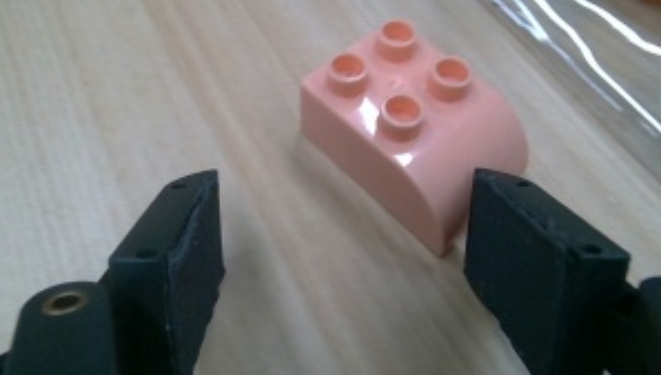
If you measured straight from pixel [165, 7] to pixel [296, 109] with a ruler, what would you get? 58 millimeters
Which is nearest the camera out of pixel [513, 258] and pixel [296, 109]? Pixel [513, 258]
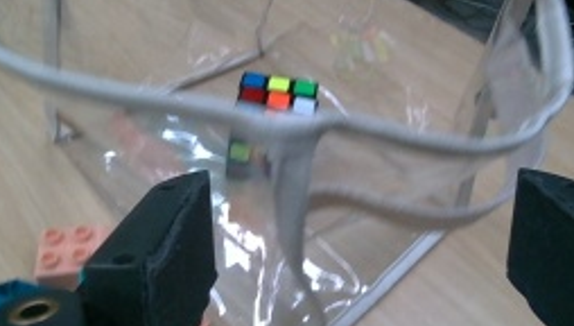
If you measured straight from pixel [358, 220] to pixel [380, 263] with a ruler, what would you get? 37 millimeters
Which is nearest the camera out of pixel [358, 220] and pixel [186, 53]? Pixel [358, 220]
